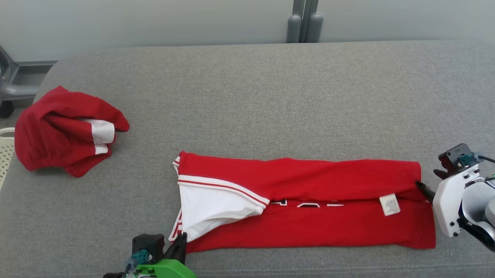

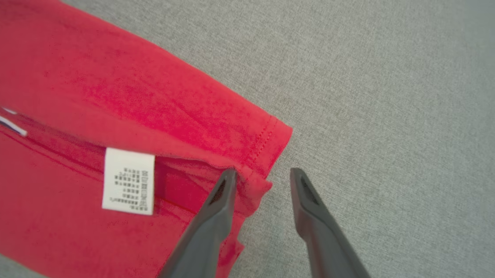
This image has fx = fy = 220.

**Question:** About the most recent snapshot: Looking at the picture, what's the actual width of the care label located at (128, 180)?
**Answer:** 28 millimetres

